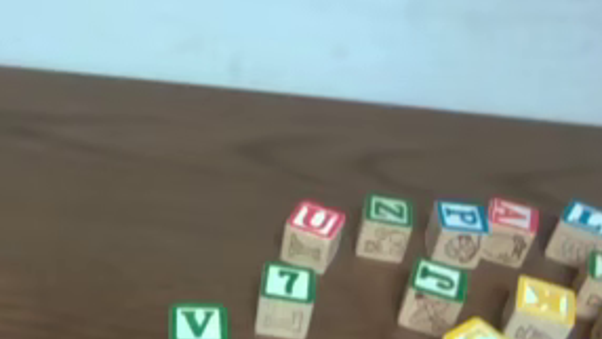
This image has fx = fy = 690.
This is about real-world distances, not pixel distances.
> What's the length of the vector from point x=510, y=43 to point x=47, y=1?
39.8 centimetres
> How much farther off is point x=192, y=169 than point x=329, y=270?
7.1 centimetres
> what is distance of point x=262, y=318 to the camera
38.9 centimetres
